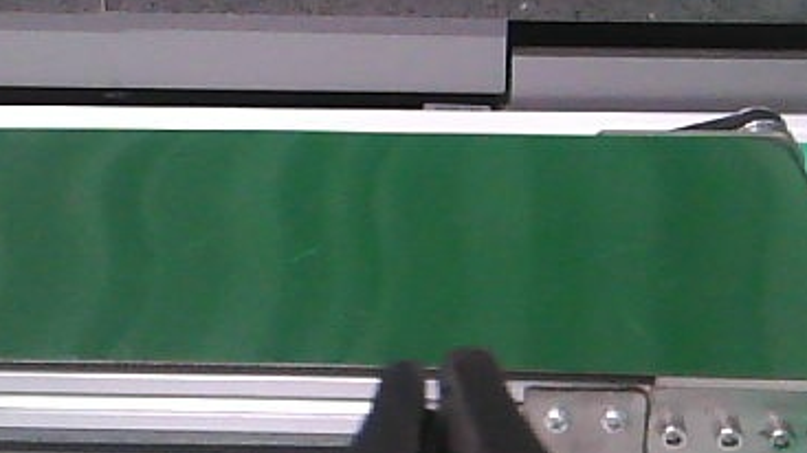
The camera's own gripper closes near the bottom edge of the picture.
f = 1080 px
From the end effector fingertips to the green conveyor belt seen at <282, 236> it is 26 centimeters.
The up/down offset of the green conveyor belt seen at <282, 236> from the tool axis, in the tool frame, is 9 centimeters down.
